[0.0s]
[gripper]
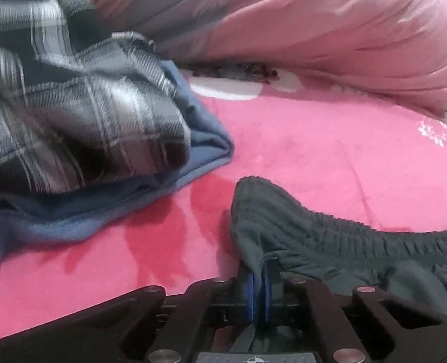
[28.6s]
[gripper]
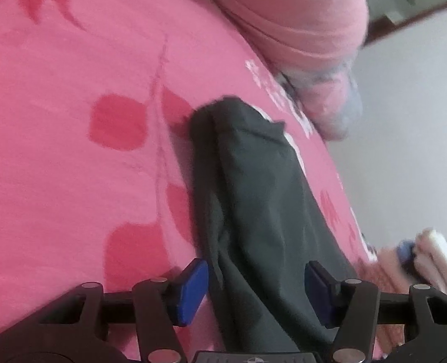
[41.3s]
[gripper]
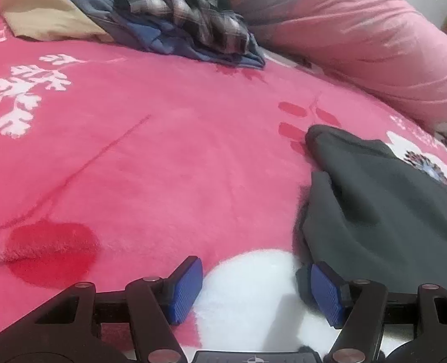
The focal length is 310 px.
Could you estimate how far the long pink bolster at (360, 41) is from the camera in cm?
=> 59.0
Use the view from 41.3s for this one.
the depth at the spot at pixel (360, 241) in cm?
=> 19.6
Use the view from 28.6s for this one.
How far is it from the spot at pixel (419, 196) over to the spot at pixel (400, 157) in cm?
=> 24.3
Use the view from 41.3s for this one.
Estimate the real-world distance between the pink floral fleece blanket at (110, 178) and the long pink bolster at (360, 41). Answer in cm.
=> 62.8
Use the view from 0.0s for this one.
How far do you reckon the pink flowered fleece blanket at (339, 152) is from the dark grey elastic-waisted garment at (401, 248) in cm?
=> 13.6
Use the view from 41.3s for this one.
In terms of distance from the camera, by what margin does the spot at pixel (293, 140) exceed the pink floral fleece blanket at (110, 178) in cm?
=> 16.1
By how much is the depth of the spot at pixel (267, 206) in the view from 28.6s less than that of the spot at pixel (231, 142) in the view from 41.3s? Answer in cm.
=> 7.7
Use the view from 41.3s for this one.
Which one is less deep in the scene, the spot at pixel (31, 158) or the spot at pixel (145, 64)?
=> spot at pixel (31, 158)
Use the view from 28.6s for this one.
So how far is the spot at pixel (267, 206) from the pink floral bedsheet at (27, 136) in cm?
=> 14.7
